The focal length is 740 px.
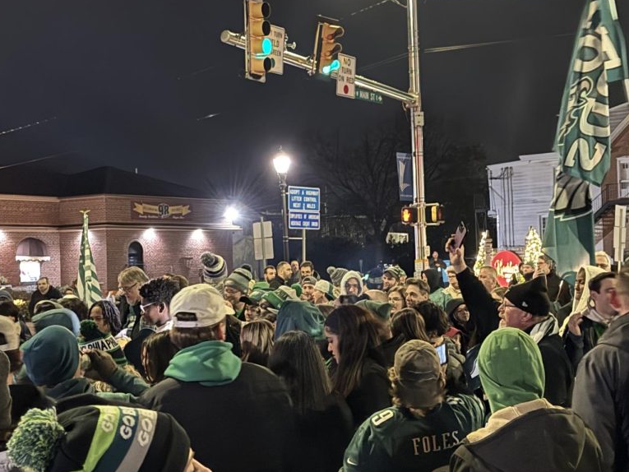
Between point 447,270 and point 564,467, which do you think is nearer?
point 564,467

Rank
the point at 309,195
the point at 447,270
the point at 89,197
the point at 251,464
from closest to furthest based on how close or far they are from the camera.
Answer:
the point at 251,464 < the point at 447,270 < the point at 309,195 < the point at 89,197

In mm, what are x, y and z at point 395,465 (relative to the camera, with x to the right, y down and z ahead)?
(411, 1159, 3756)

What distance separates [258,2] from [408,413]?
10620mm

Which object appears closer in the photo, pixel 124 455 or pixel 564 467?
pixel 124 455

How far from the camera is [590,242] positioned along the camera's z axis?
9444 mm

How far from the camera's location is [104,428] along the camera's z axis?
192 centimetres

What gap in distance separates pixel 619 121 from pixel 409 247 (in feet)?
55.6

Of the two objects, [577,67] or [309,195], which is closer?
[577,67]

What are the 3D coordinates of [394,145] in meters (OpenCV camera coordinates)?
(6.11, -6.89, 57.24)

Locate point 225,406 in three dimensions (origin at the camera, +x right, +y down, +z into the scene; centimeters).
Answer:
(-45, 86, 372)

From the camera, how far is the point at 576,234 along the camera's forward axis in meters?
9.49

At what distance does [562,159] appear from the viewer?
9987mm

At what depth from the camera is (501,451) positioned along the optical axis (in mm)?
3092

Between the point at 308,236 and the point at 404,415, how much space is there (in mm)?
56116

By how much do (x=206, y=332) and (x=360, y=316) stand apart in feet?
4.40

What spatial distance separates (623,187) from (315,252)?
23.0m

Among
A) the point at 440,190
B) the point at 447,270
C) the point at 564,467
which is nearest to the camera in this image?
the point at 564,467

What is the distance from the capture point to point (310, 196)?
20.6 meters

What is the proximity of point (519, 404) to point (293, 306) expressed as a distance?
3396mm

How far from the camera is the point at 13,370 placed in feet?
16.1

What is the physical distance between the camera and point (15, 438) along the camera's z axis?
1.87 m

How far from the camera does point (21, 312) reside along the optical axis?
36.6ft
